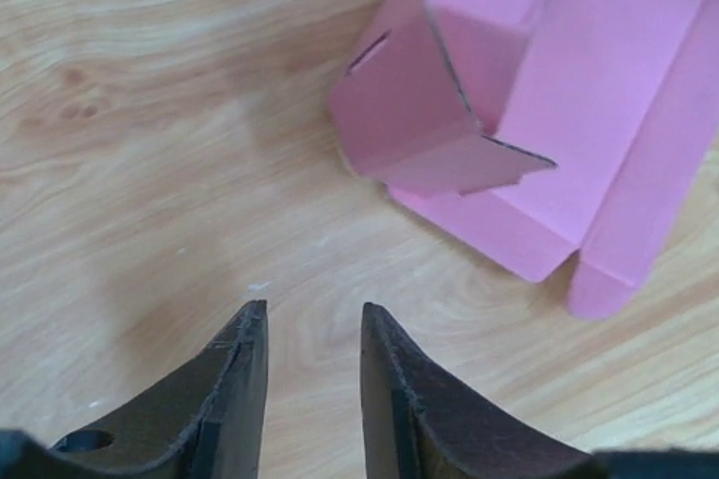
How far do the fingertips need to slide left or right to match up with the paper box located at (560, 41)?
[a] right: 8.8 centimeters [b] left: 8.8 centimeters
[a]
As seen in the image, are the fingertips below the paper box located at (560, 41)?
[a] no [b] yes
[b]
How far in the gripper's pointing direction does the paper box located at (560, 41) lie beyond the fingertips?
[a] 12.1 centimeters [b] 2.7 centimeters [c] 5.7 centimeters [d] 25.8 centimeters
[a]
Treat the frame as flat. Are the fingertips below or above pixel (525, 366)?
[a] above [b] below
[a]
